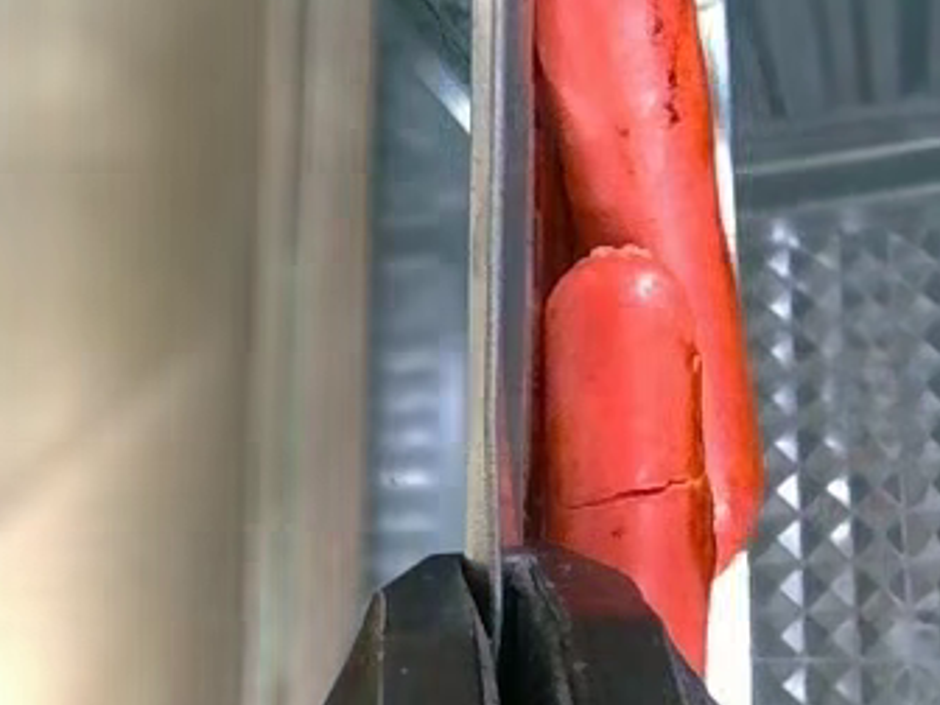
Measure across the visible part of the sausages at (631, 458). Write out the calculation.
Actual span ≈ 1.6 cm
Edges: (535, 458), (703, 458)
Span in the image = 703 - 535 = 168 px
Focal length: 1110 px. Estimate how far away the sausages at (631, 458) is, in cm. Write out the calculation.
Distance = focal length × actual span / span in the image = 1110 × 1.6 / 168 = 10.6 cm
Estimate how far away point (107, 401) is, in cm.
21.5
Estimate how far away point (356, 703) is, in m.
0.073
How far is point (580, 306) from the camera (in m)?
0.105
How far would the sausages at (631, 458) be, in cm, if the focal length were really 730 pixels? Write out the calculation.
Distance = focal length × actual span / span in the image = 730 × 1.6 / 168 = 7.0 cm
